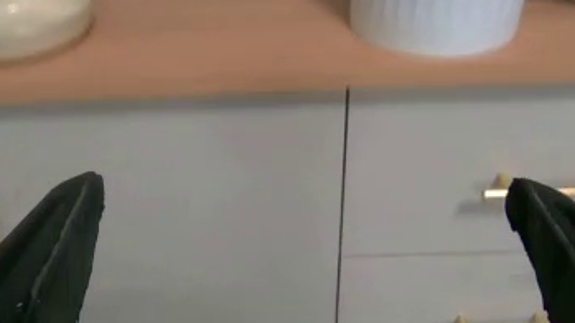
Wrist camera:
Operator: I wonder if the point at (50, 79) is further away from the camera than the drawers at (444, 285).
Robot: No.
